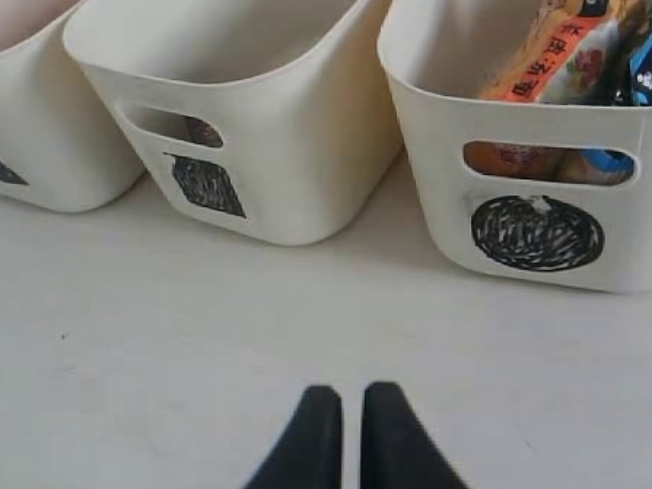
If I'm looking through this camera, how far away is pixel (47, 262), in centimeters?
Around 53.1cm.
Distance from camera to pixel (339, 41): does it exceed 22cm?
Yes
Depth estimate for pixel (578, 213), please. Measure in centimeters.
34.8cm or so.
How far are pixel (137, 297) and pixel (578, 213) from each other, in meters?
It comes to 0.289m.
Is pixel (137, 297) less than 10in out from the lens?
No
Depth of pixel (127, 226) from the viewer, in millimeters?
537mm.
